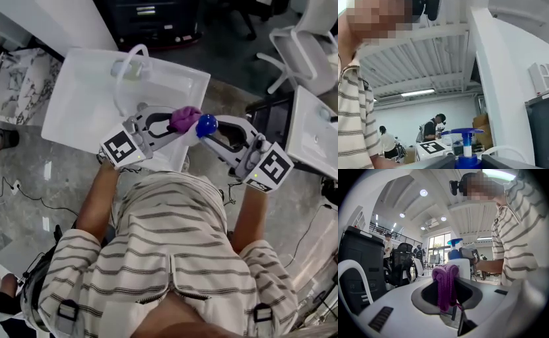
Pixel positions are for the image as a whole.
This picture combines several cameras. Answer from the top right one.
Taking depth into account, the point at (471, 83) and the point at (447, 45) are 1.8 m apart.
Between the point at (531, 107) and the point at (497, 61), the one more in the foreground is the point at (531, 107).
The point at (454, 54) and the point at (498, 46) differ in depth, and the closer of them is the point at (498, 46).
